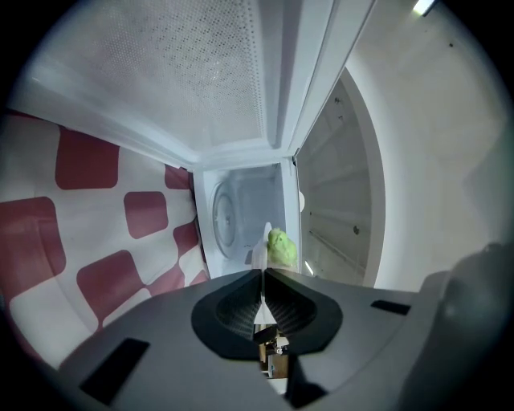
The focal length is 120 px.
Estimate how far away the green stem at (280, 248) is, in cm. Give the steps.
Physical size ≈ 2.8 cm
Endpoints: (267, 248), (295, 248)
Apparent size = 295 - 267 = 28 px
Distance from the camera = focal length · physical size / apparent size = 120 · 2.8 / 28 = 12.0 cm
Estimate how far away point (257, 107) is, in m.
0.112
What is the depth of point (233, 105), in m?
0.105
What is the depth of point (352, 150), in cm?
221.9
